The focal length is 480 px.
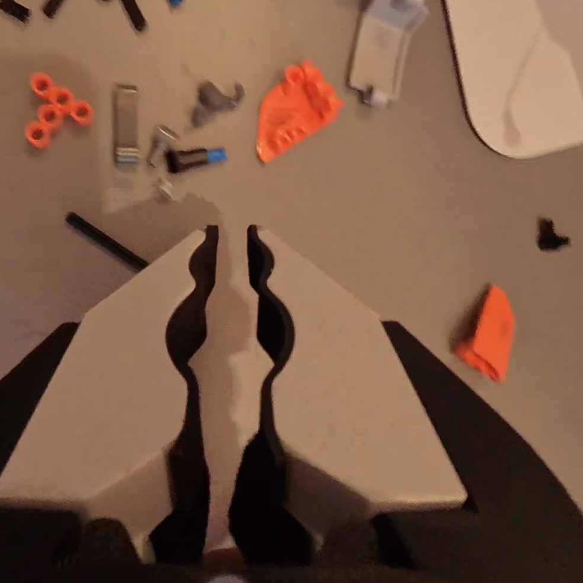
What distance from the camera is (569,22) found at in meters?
0.252

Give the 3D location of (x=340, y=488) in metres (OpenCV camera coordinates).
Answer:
(0.006, 0.027, 0.067)

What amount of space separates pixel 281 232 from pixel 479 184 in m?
0.104

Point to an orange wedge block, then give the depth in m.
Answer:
(486, 333), 0.234 m

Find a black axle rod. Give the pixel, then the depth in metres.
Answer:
(104, 240), 0.175 metres

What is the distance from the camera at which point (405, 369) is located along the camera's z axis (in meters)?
0.088

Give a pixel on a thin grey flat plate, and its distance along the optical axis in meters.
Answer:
[125, 123], 0.173 meters

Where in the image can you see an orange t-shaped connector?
(57,109)

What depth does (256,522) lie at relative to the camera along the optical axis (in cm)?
21.0

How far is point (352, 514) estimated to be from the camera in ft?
0.220

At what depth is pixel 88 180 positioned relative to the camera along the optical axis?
0.176 metres

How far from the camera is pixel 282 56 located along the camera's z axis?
202 mm

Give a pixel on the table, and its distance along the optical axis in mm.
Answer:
(371, 237), 223 mm

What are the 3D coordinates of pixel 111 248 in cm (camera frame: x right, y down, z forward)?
(-7.1, -1.7, 17.6)

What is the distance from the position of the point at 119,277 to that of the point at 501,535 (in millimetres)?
156

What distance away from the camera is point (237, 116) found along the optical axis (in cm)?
19.7

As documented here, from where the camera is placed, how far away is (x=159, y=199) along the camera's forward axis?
187mm
